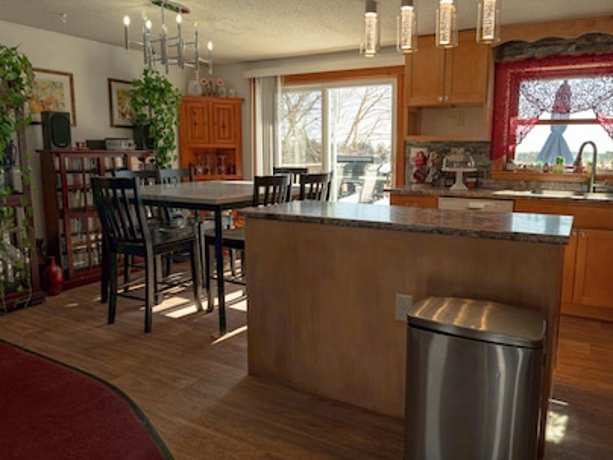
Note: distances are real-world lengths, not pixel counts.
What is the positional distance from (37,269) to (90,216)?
724mm

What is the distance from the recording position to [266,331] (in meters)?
2.36

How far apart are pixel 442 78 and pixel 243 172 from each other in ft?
9.62

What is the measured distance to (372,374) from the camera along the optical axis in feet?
6.73

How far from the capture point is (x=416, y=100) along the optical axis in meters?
3.99

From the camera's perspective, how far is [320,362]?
2194 millimetres

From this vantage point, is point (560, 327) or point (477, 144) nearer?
point (560, 327)

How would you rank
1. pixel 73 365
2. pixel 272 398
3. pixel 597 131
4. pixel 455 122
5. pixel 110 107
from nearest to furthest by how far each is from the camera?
pixel 272 398, pixel 73 365, pixel 597 131, pixel 455 122, pixel 110 107

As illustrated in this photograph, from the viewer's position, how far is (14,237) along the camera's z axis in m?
3.86

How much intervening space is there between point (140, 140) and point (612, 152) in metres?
4.50

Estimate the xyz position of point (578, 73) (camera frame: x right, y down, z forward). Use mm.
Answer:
(2292, -1314, 3441)

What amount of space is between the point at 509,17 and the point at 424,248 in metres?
2.57

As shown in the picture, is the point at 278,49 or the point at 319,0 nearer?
the point at 319,0

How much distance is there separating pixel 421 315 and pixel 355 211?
0.77m

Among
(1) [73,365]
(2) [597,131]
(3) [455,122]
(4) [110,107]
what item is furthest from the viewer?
(4) [110,107]

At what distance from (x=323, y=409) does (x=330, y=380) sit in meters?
0.13

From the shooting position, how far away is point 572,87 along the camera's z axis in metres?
3.48

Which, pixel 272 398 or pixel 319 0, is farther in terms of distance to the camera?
pixel 319 0

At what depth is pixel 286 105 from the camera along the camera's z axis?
551 centimetres

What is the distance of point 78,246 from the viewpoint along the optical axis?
172 inches

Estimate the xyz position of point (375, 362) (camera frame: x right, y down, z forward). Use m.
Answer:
(0.33, 0.60, 2.03)

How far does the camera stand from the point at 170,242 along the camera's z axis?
3.24 meters

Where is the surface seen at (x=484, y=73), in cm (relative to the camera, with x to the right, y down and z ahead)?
(154, -135, 362)
